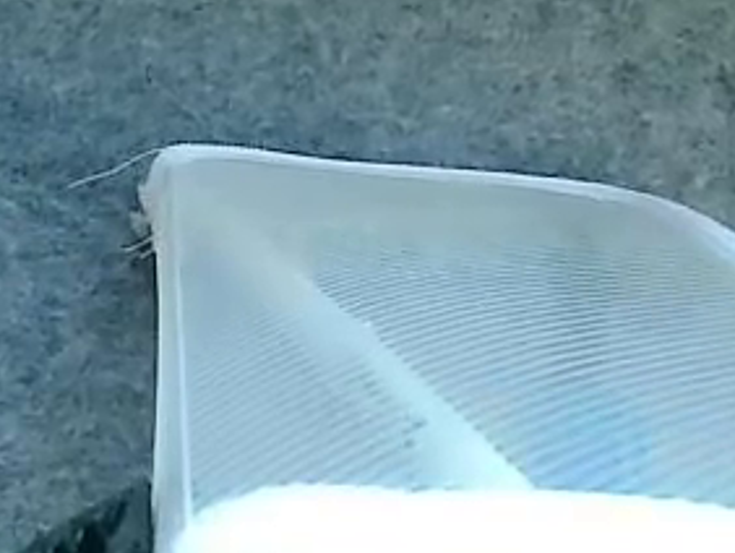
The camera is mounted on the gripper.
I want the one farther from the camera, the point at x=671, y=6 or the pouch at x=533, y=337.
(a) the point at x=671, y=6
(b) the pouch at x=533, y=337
a

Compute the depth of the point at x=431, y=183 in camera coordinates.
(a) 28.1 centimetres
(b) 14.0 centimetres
a

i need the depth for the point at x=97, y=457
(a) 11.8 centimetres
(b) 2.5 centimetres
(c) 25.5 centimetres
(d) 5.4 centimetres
c

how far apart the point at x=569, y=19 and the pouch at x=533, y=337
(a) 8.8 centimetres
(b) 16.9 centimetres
a

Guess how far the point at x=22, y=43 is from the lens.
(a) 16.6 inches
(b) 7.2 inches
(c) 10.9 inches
c

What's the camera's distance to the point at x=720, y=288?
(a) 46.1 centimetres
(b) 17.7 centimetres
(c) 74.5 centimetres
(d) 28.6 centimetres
d

